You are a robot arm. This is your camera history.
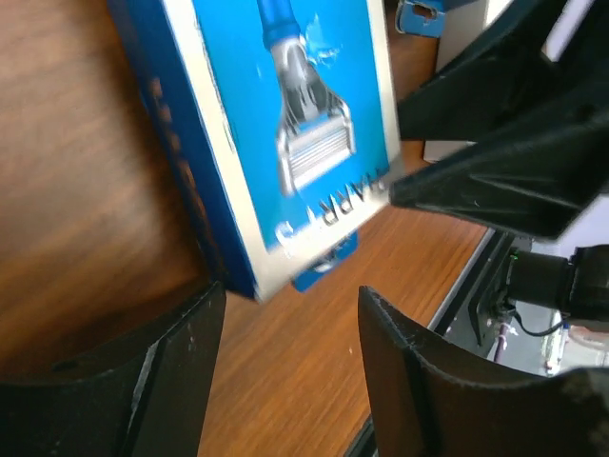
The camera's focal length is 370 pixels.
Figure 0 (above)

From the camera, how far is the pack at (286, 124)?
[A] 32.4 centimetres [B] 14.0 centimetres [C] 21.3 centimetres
B
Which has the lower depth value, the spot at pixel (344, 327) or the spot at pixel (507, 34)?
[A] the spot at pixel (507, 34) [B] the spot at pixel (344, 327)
A
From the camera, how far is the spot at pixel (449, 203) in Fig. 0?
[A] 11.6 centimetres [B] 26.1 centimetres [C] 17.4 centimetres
C
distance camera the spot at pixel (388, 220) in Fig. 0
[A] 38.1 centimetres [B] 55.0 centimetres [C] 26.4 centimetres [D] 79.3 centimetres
C
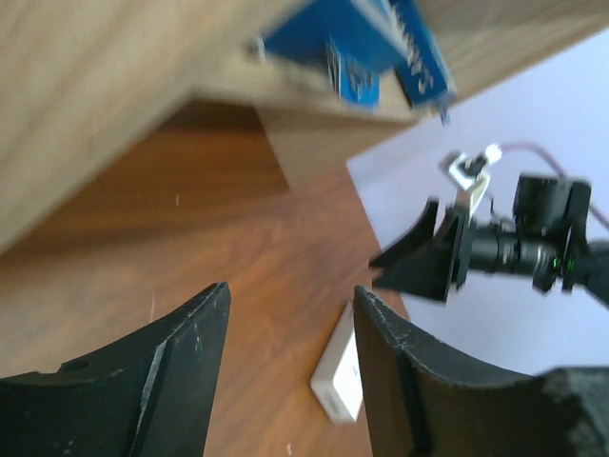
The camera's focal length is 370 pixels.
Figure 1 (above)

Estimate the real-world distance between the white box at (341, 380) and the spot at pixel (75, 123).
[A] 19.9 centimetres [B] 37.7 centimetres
B
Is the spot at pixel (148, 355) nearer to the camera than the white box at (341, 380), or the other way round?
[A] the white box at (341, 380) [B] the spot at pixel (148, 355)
B
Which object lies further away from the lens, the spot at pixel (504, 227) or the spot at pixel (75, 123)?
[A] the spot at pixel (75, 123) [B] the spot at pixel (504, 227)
B
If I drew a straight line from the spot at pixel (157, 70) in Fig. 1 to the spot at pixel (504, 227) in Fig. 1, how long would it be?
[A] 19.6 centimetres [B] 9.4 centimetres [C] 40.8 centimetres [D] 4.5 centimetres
C
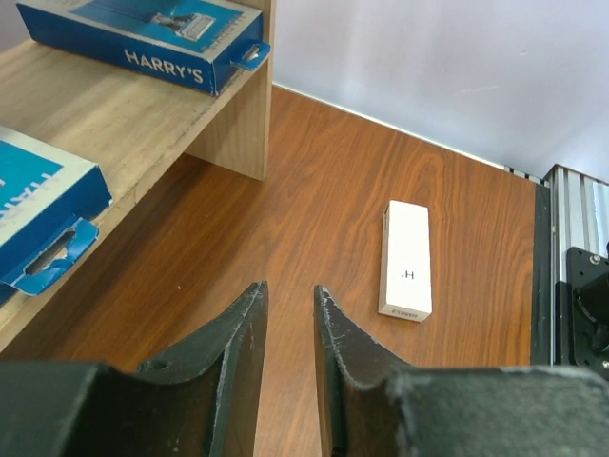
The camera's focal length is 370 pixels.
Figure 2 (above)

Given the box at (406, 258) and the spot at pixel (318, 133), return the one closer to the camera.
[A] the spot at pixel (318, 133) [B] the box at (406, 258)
B
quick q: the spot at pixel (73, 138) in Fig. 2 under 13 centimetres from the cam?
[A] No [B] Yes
A
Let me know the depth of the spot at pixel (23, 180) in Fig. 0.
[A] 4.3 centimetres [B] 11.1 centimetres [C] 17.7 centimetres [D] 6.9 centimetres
B
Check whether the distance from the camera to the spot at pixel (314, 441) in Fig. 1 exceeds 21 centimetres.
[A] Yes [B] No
A
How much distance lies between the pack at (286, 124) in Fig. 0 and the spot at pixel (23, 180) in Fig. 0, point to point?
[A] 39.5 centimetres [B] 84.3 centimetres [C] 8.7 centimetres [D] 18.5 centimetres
C
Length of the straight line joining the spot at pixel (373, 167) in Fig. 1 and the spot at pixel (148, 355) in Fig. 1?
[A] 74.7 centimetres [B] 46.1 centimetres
A
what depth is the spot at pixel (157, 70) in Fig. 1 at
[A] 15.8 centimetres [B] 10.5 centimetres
B
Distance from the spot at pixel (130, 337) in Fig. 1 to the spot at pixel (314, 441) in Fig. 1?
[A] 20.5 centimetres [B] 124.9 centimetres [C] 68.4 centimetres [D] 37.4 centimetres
D
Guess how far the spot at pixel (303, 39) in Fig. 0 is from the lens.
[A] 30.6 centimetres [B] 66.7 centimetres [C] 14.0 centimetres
C
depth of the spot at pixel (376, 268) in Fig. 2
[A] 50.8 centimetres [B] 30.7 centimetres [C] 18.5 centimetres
A
